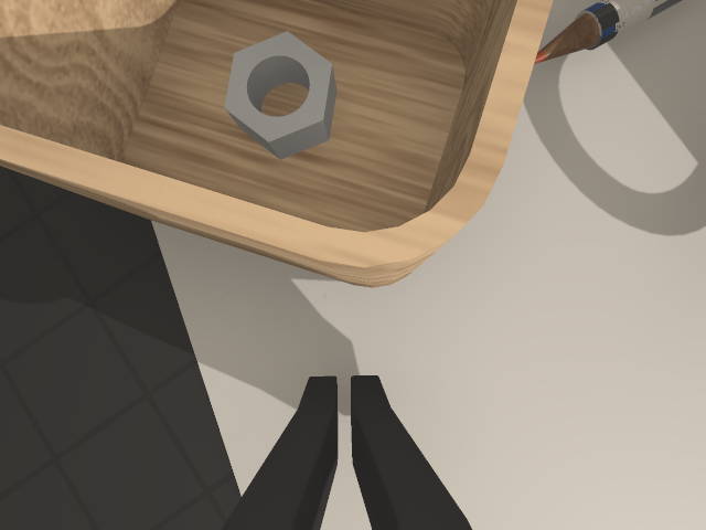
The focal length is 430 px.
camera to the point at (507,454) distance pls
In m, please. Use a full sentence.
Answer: By my estimate, the point at (507,454) is 0.141 m from the camera.
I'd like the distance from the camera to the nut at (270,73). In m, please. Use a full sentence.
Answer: In this image, the depth of the nut at (270,73) is roughly 0.144 m.
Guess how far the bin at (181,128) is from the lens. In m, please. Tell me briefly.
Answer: The bin at (181,128) is at a depth of 0.153 m.
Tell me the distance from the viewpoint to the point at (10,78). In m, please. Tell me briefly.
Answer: The depth at the point at (10,78) is 0.105 m.
